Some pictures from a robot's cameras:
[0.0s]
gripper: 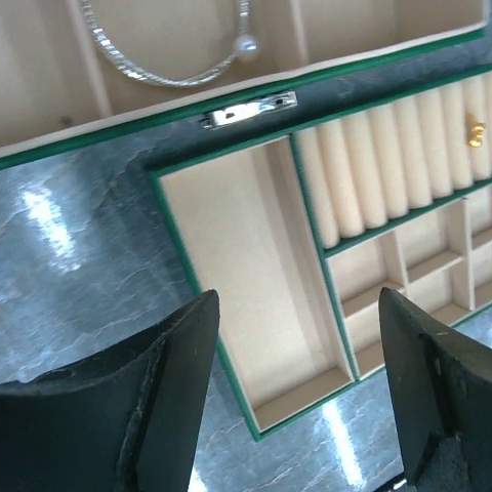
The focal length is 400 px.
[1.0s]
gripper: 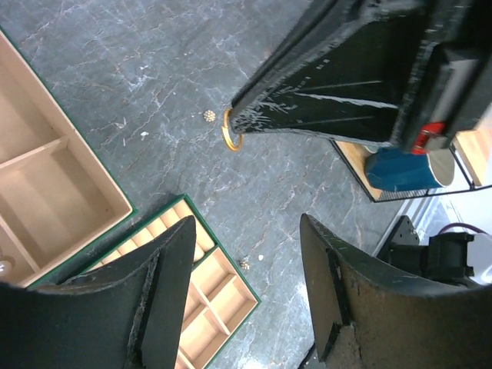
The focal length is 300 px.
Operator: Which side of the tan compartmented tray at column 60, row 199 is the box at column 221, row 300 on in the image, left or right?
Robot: Right.
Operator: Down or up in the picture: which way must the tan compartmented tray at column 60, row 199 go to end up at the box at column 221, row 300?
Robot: Down.
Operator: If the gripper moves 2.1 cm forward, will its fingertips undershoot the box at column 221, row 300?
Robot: Yes.
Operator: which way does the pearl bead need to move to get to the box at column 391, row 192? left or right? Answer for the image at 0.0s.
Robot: Right.
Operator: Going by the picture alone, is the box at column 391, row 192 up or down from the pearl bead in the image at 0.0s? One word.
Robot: Down.
